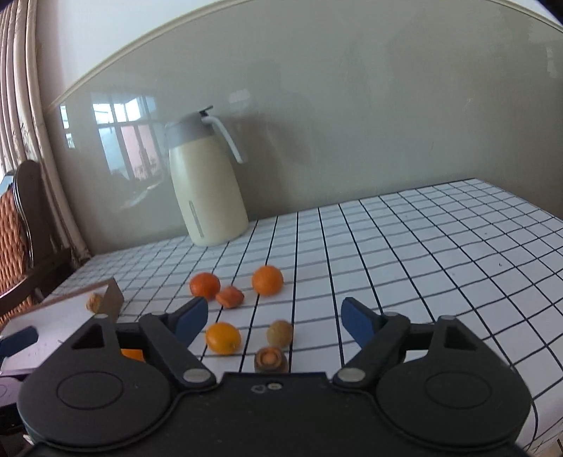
the spot at (331,432) camera range: 3.9 cm
camera range to the spot at (128,329): 7.9 cm
camera range to the spot at (450,192): 46.7 cm
distance from the spot at (187,122) to the spot at (292,271): 33.6 cm
